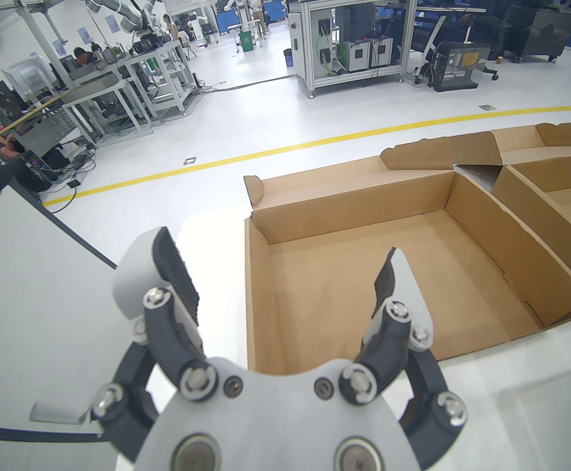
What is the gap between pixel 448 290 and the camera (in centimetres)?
25.6

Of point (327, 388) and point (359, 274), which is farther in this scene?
point (359, 274)

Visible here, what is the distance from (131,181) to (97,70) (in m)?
2.32

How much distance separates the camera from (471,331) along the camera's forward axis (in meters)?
0.22

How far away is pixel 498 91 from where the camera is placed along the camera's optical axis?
2179mm

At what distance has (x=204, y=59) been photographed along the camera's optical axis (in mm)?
5037

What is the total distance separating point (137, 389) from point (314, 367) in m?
0.20

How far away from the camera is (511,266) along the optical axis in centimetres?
24.1

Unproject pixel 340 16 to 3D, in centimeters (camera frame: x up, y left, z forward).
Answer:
(275.7, -77.4, 246.2)

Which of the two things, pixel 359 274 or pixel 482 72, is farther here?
pixel 482 72

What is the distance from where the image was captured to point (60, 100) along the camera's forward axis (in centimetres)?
270.2

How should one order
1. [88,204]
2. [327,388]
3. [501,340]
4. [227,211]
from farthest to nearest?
[88,204]
[227,211]
[501,340]
[327,388]

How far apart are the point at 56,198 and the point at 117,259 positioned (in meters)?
1.82

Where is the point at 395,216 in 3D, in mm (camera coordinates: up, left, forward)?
(35, -190, 341)

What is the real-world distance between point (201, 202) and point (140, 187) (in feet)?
2.85

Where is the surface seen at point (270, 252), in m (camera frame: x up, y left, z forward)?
(-0.022, 0.013, 0.346)

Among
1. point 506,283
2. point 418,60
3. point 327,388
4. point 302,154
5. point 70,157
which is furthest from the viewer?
point 70,157

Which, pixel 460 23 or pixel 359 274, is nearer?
pixel 359 274

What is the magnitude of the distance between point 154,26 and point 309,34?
2384 mm

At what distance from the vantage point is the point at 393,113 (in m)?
2.16

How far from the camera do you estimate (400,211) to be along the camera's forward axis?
1.106ft

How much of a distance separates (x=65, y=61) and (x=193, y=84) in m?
1.98

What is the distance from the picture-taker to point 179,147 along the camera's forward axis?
8.312 feet
